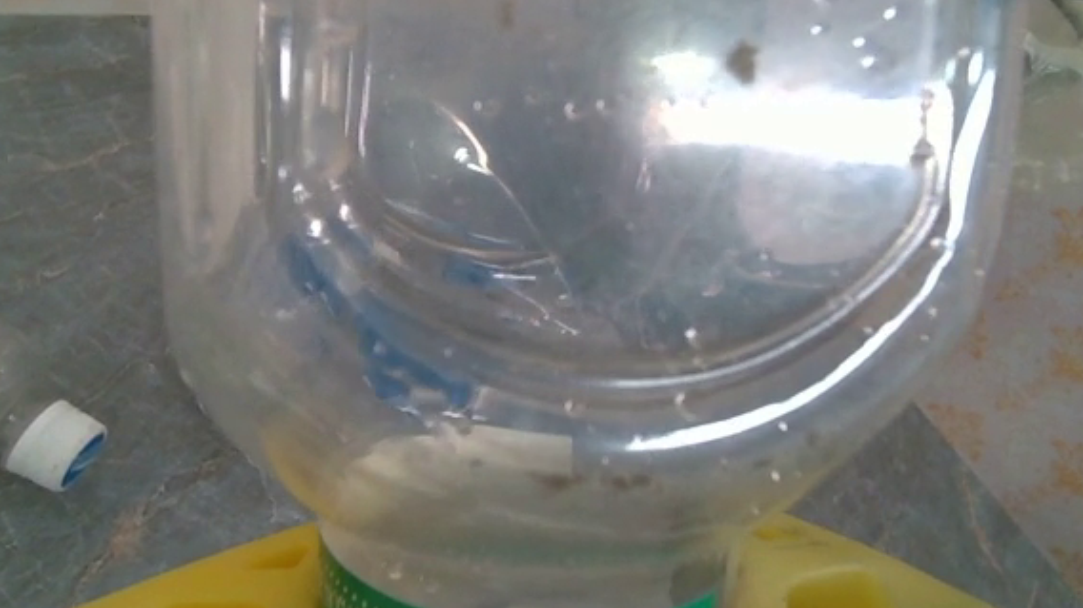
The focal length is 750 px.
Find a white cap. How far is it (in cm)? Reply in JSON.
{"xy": [60, 443], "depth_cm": 28.6}
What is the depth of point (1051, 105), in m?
0.329
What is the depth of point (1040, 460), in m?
0.608
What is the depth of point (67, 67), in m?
0.455
